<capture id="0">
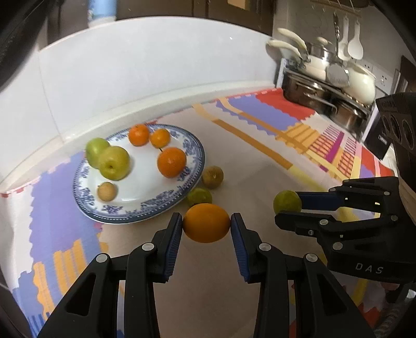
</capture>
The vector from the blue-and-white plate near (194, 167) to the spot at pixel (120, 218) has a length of 12 centimeters.
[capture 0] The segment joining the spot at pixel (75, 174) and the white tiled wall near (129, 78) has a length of 21 centimeters.
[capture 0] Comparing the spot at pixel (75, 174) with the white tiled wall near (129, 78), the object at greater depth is the white tiled wall near (129, 78).
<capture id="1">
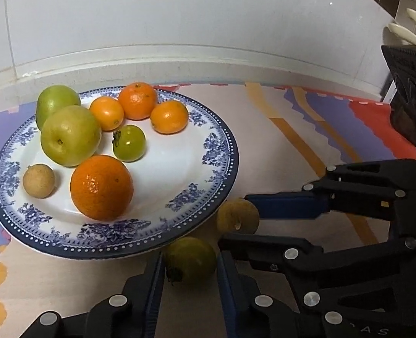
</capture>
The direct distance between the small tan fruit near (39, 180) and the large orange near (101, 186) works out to 6 centimeters.
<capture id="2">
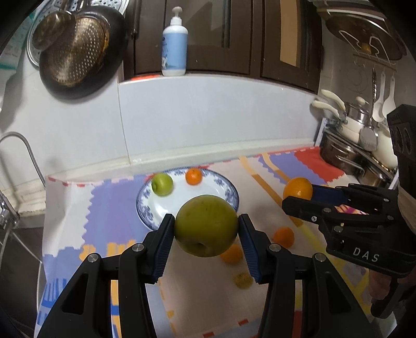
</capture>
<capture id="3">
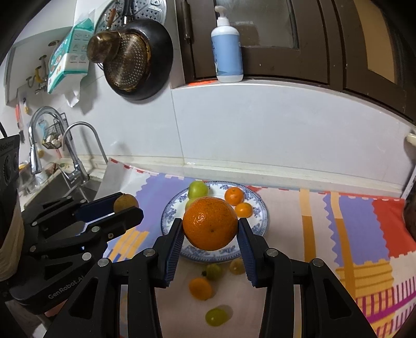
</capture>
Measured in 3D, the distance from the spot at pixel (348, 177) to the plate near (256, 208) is 26 centimeters.
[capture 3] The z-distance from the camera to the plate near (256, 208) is 32 centimeters.
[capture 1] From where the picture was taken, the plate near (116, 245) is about 12 centimeters away.
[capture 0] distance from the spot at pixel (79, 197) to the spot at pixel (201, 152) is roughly 19 centimeters
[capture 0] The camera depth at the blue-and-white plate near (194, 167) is 22 centimeters.
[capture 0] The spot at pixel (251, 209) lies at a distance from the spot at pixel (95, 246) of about 20 centimeters.
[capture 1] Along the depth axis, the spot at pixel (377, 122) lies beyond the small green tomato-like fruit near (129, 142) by 22 centimeters.
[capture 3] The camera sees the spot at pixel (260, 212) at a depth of 31 centimeters.
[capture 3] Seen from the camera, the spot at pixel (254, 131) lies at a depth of 33 centimeters.
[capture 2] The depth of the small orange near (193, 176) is 37 centimeters.
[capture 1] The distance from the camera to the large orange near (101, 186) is 12 centimeters.
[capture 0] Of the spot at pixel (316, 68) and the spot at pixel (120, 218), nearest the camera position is the spot at pixel (120, 218).
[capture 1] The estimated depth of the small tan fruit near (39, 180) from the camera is 13 centimeters.
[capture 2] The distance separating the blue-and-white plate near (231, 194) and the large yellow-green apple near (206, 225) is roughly 25 centimeters.
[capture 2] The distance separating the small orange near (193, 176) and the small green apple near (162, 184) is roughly 8 centimeters.
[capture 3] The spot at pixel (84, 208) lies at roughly 12 centimeters from the camera.
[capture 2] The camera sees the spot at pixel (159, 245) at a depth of 8 centimeters.
